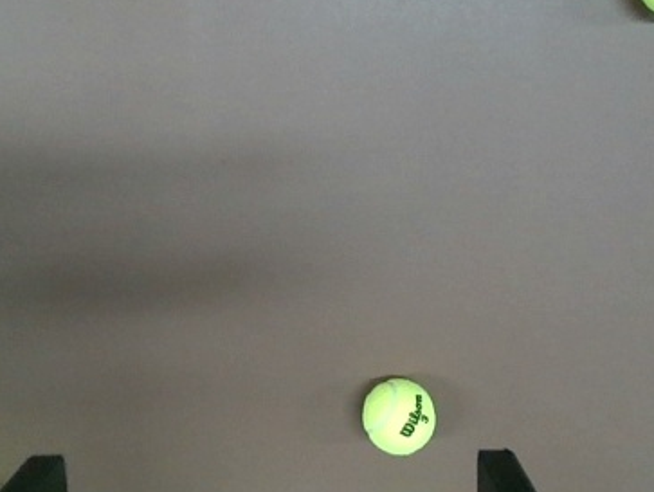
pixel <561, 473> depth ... 73 cm
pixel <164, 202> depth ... 64 cm
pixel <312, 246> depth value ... 66 cm
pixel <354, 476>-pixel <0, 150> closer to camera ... Pixel <0, 150>
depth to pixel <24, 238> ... 65 cm
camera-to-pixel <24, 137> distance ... 62 cm
